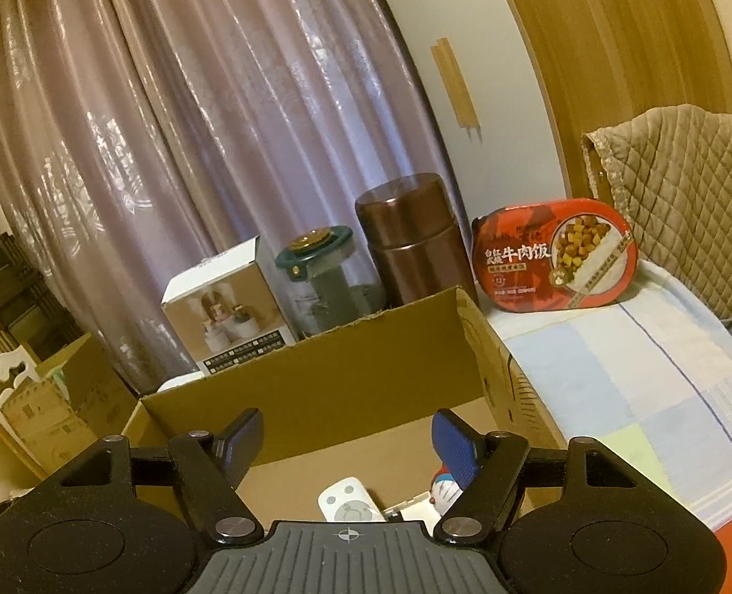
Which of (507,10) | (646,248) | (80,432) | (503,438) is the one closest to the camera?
(503,438)

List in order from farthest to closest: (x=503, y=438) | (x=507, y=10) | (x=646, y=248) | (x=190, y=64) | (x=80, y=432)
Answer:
(x=190, y=64)
(x=80, y=432)
(x=646, y=248)
(x=507, y=10)
(x=503, y=438)

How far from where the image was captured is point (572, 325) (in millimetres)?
405

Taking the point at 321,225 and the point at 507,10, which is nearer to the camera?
the point at 507,10

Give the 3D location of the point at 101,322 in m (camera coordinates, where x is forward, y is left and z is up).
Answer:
(1.466, 1.209, -0.095)

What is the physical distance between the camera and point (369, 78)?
45.34 inches

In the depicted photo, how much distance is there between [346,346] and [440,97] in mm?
927

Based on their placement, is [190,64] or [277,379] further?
[190,64]

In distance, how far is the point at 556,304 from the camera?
43.5cm

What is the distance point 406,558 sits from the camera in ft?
0.159

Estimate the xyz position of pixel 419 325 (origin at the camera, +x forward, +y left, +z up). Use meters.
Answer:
(0.325, -0.045, -0.024)

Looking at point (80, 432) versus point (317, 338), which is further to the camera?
point (80, 432)

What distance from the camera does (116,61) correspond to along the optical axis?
1023 millimetres

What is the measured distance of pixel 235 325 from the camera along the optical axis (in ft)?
1.453

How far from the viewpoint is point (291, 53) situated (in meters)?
1.083

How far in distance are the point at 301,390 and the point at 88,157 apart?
4.863 ft

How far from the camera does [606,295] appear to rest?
0.398 metres

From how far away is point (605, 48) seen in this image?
1.294 ft

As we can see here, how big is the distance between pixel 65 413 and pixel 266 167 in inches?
40.93

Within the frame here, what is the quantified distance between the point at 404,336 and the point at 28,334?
178.5 centimetres

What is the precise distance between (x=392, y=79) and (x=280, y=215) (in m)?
0.624

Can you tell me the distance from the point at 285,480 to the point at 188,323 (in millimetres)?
218

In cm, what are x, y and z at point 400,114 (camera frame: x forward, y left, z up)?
(120.1, -12.0, 62.0)
